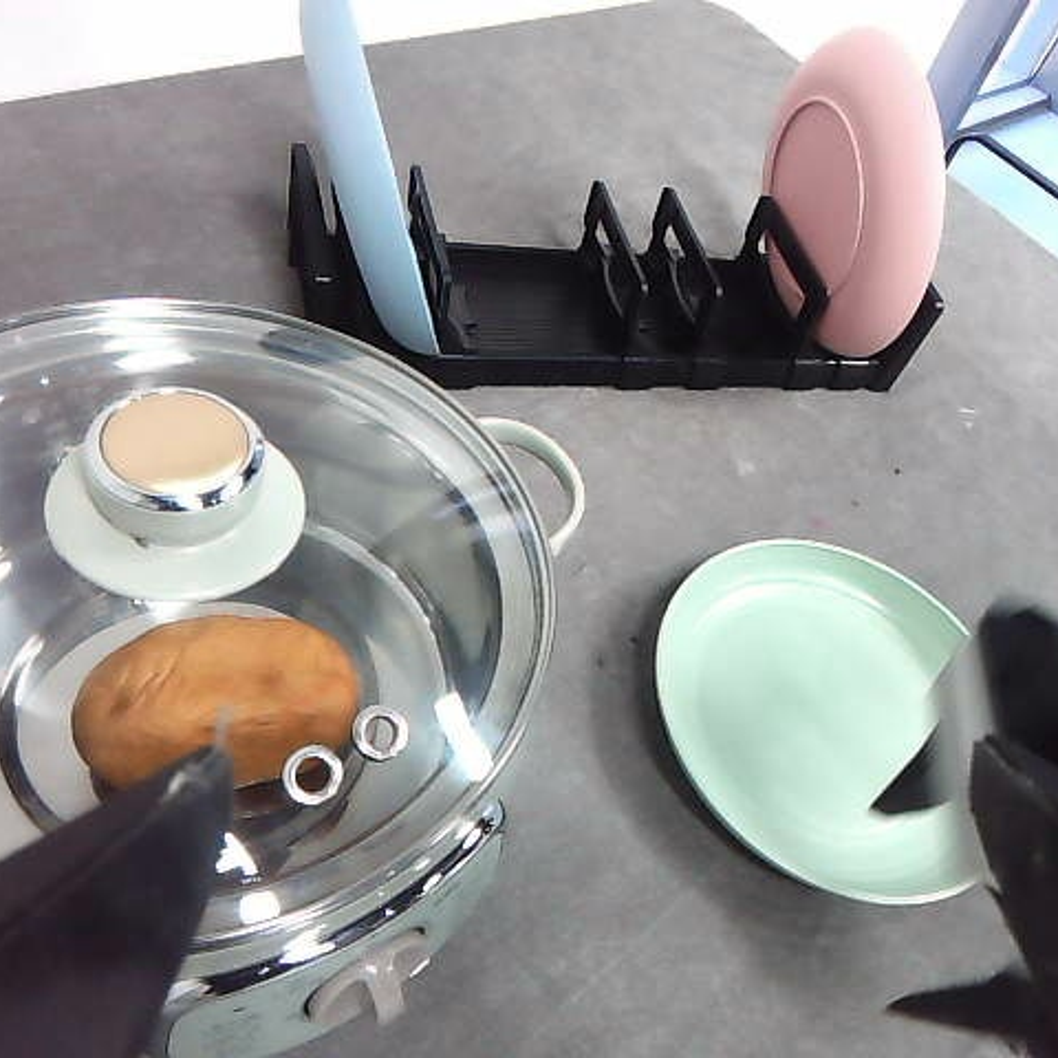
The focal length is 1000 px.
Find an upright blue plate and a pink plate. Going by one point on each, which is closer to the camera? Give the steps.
Upright blue plate: at (355, 153), depth ≈ 45.0 cm
Pink plate: at (862, 186), depth ≈ 58.0 cm
Comparison: 45.0 < 58.0
Answer: upright blue plate
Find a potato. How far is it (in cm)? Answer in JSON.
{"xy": [214, 697], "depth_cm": 34.1}
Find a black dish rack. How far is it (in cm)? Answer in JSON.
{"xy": [587, 333], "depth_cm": 66.2}
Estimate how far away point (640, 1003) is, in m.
0.41
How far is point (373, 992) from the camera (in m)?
0.30
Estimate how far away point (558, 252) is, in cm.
68.5
